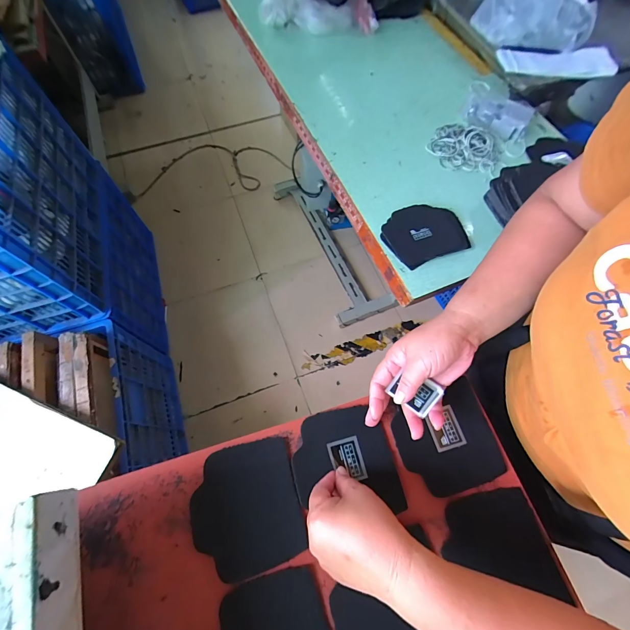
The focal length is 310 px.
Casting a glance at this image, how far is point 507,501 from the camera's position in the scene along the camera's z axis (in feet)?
1.179

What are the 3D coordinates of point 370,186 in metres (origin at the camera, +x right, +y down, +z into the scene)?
(0.116, -0.270, 0.644)

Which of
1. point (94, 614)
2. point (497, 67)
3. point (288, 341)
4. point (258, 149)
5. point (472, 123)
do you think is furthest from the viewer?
point (258, 149)

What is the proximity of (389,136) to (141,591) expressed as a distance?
88.3 cm

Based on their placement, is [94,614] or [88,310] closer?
[94,614]

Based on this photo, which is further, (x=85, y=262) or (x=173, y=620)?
(x=85, y=262)

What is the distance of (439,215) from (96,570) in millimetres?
723

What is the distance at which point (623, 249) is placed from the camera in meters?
0.210

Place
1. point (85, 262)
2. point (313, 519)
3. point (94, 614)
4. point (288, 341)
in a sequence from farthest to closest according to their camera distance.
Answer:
point (288, 341) → point (85, 262) → point (94, 614) → point (313, 519)

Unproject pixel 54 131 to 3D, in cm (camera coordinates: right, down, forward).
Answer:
(-80.7, -56.9, 95.1)

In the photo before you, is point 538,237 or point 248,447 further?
point 248,447

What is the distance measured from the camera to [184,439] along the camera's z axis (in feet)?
3.700

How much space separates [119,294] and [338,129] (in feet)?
2.859

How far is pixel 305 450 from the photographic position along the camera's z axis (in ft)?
1.226

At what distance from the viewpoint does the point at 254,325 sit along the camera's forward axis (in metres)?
1.315

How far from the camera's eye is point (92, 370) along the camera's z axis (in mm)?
766

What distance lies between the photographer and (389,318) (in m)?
1.325

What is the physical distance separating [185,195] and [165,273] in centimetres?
50.8

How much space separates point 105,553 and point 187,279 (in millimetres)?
1277

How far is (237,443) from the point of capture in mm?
376

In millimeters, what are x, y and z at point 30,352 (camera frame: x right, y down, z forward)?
(-720, 94, 778)

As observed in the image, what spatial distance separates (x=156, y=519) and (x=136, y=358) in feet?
2.583

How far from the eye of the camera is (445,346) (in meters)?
0.316
